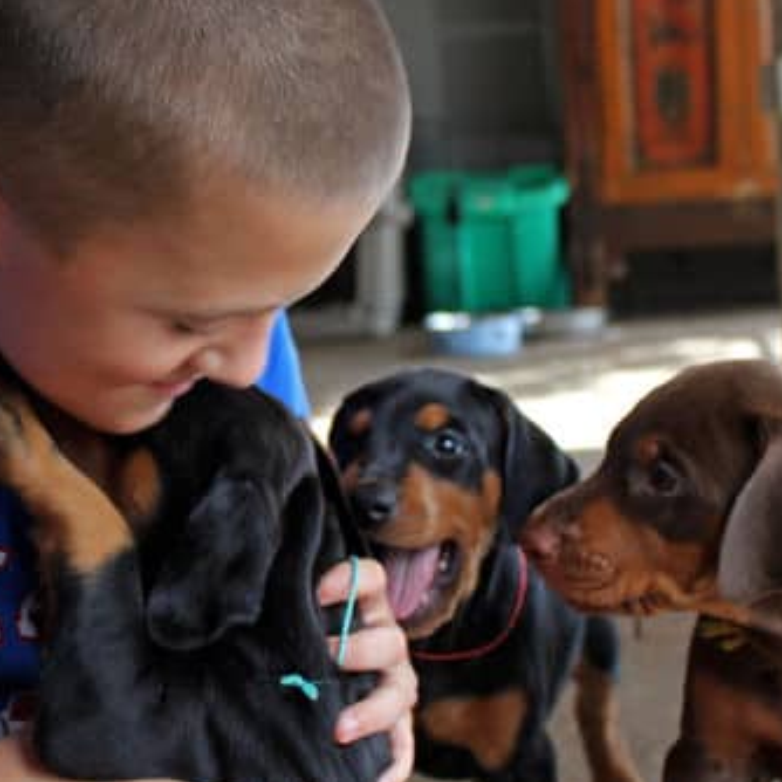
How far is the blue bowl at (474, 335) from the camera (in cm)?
636.7
